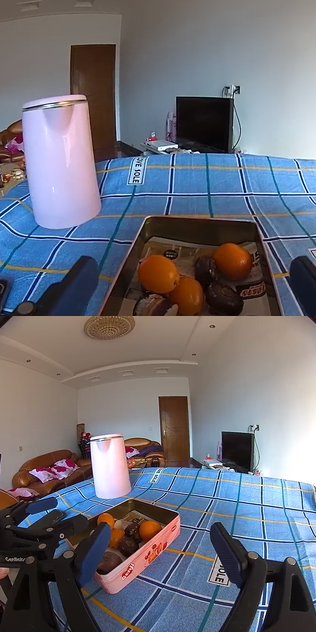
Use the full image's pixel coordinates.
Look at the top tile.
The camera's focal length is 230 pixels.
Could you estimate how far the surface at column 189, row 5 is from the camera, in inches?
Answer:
85 inches
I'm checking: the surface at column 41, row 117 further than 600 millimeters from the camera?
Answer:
Nope
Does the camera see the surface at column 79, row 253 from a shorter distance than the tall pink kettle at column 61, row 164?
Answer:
Yep
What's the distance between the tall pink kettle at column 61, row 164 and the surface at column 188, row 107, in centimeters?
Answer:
190 centimeters
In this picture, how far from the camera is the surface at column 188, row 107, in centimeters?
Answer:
214 centimeters
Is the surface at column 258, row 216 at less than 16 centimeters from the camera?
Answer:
Nope
